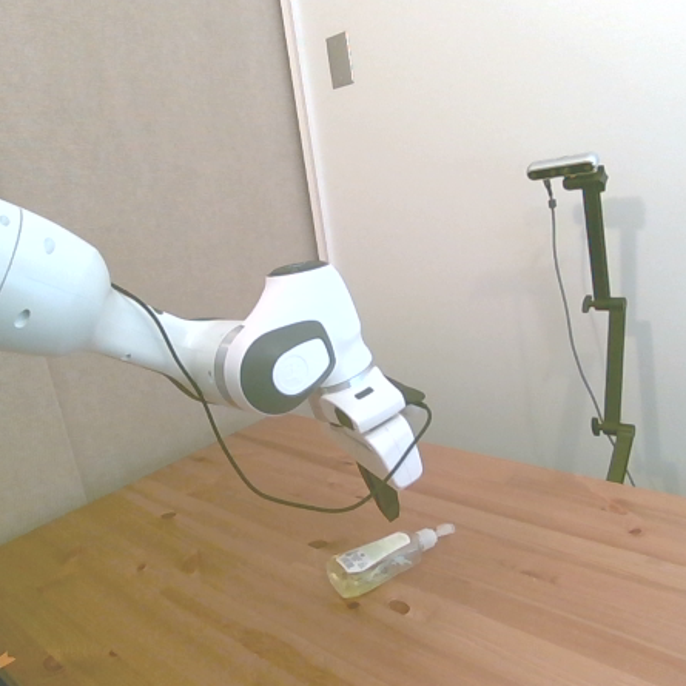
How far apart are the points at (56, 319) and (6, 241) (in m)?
0.063
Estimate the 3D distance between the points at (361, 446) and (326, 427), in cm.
10.7
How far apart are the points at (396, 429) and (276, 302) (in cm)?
18.3
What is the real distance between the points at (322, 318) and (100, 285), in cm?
22.4
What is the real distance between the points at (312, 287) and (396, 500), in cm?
30.4
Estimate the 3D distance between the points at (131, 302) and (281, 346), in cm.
15.8
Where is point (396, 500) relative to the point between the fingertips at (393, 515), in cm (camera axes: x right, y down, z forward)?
0.3, -2.4, -1.7
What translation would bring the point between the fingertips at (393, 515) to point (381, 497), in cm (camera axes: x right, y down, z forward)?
-1.6, -3.2, -3.3
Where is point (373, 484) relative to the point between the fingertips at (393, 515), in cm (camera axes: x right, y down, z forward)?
-2.6, -4.6, -2.9
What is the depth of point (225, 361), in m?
0.598
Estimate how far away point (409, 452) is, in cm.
65.4
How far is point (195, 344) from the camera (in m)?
0.650
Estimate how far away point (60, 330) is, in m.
0.458
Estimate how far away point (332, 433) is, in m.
0.785
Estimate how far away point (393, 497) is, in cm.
76.2
